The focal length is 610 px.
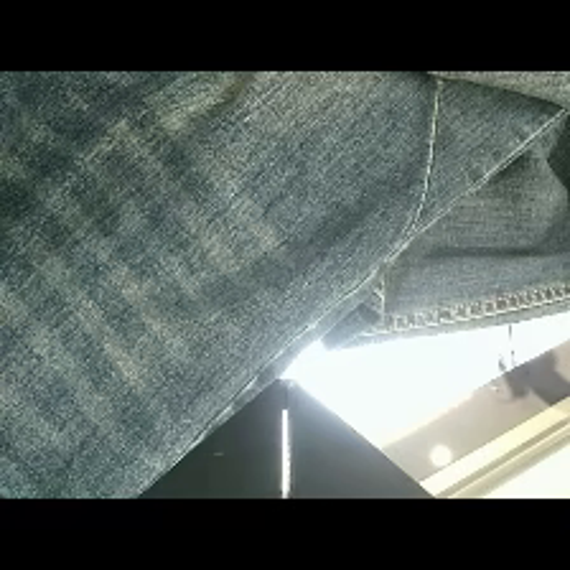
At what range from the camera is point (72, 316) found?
27.0 centimetres

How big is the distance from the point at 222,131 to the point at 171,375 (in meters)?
0.114

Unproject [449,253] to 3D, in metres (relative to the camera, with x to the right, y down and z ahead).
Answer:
(0.102, -0.023, 0.339)

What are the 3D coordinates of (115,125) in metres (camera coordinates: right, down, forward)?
(-0.066, -0.075, 0.271)

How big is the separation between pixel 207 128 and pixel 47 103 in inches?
2.74

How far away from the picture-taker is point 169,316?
276 mm

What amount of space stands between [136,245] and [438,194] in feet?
0.499

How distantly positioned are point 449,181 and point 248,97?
4.36 inches

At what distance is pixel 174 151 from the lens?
10.94 inches

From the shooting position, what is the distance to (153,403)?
0.272 m

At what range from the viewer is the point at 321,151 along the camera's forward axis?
298 millimetres

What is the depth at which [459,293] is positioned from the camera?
1.126ft

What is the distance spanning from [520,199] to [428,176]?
0.265 feet

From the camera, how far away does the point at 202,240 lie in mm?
283

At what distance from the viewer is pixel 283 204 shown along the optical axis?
0.292 meters

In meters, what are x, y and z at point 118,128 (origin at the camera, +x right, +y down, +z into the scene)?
(-0.065, -0.074, 0.271)

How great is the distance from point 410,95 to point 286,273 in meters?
0.117

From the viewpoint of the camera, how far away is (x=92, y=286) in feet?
0.893
